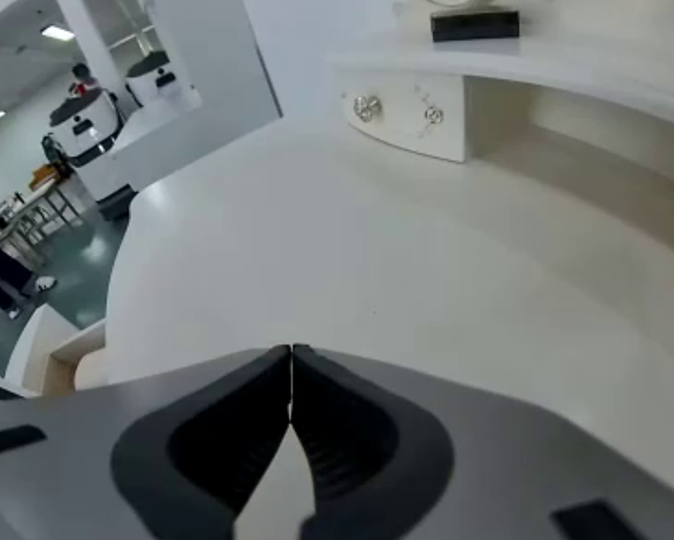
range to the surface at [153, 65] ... 143.7 cm
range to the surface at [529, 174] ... 18.2 cm
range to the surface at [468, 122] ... 17.8 cm
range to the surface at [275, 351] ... 10.8 cm
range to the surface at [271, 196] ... 24.5 cm
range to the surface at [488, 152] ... 20.7 cm
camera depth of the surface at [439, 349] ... 13.2 cm
